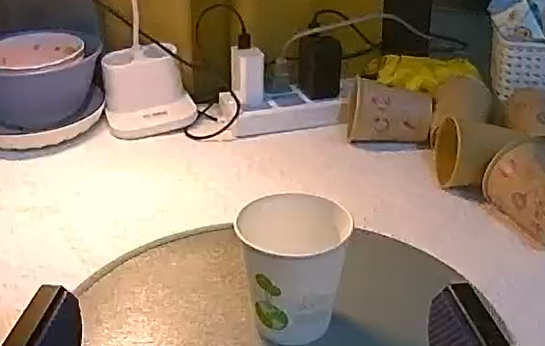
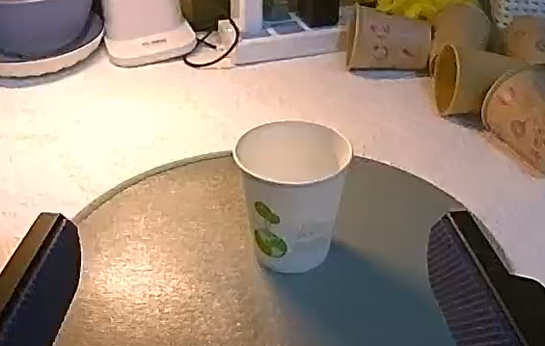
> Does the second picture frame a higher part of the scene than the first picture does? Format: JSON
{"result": "no"}
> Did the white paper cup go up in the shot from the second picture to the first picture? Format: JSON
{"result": "no"}
